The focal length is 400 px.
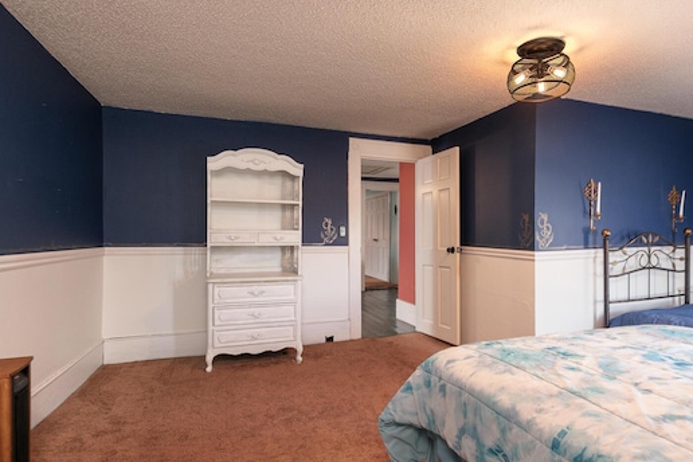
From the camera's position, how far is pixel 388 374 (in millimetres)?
3210

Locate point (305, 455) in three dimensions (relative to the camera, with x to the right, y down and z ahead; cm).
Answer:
(-20, 115, 205)

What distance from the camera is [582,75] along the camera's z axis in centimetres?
277

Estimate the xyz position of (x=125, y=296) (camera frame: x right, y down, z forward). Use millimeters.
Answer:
(-1961, 590, 3772)

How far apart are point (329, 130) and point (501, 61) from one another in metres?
2.12

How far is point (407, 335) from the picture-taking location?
4.48 m

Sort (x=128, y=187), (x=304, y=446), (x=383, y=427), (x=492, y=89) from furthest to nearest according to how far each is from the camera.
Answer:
(x=128, y=187)
(x=492, y=89)
(x=304, y=446)
(x=383, y=427)

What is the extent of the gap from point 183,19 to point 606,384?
2.50 metres

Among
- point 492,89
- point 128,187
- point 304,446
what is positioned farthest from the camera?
point 128,187

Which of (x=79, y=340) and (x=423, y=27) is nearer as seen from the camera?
(x=423, y=27)

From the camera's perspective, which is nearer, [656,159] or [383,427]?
[383,427]

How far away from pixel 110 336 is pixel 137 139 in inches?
70.1

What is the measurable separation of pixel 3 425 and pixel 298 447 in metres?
1.23

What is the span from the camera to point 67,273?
2958mm

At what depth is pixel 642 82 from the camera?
9.35 ft

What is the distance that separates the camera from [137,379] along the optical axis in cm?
325

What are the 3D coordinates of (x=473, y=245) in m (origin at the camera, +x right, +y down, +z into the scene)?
(1.27, 0.14, 3.92)

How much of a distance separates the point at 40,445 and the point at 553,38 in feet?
11.7

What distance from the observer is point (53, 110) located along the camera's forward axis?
2.75 m

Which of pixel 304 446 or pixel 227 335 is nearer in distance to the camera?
pixel 304 446

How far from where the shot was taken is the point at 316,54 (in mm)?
2575

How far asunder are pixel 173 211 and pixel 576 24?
349cm

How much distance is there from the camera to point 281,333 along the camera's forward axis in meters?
3.59
